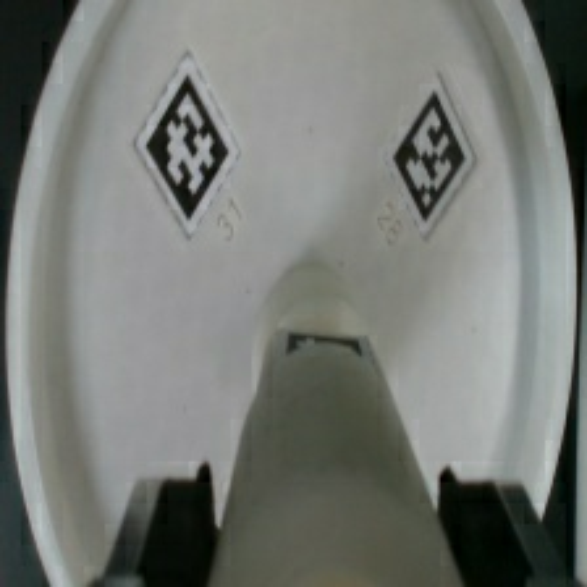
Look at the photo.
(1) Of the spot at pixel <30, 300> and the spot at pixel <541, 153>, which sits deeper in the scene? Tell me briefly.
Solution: the spot at pixel <541, 153>
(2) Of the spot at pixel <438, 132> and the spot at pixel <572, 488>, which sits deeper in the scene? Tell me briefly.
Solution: the spot at pixel <572, 488>
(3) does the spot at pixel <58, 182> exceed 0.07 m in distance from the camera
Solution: yes
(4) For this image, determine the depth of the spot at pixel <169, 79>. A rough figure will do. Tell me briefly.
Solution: Maybe 0.14 m.
